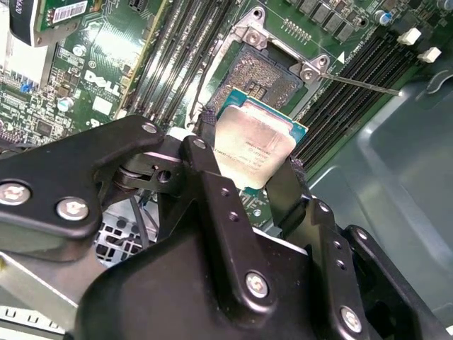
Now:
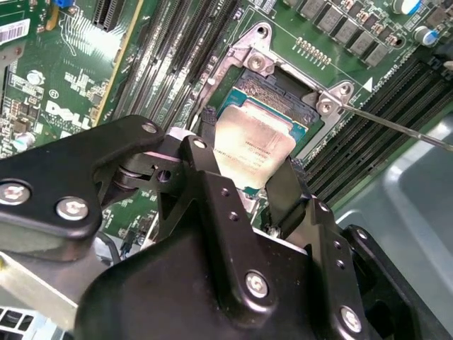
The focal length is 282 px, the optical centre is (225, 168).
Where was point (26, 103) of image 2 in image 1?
[69, 72]
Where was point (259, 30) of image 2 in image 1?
[255, 13]
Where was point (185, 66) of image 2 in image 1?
[197, 41]
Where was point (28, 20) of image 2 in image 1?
[86, 1]
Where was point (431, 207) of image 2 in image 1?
[391, 154]
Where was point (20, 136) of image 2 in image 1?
[62, 100]
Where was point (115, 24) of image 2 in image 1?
[144, 7]
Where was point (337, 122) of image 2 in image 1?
[318, 89]
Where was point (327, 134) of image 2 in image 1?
[310, 100]
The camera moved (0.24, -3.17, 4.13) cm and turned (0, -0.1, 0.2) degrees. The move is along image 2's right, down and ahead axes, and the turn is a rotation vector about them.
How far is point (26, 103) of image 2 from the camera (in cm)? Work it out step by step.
Same point in image 1: (69, 72)
Lens distortion: small
Corrected for the turn = (69, 72) rotated by (0, 0.1, -0.2) degrees = (69, 73)
Shift in x = 69 - 26 = 43 px
Pixels from centre = 69 - 225 = -156 px
Depth = (focal length * move right - pixels from centre * move ahead) / shift = (282 * 0.24 - (-156) * 4.13) / 43 = (67.68 - (-644.28)) / 43 = 711.96 / 43 = 16.6 cm
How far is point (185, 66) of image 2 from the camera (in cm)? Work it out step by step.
Same point in image 1: (197, 41)
Lens distortion: small
Corrected for the turn = (197, 41) rotated by (0, 0.1, -0.2) degrees = (197, 41)
Shift in y = 41 - 66 = -25 px
Pixels from centre = 41 - 168 = -127 px
Depth = (focal length * move down - pixels from centre * move ahead) / shift = (282 * (-3.17) - (-127) * 4.13) / (-25) = (-893.94 - (-524.51)) / (-25) = -369.43 / (-25) = 14.8 cm
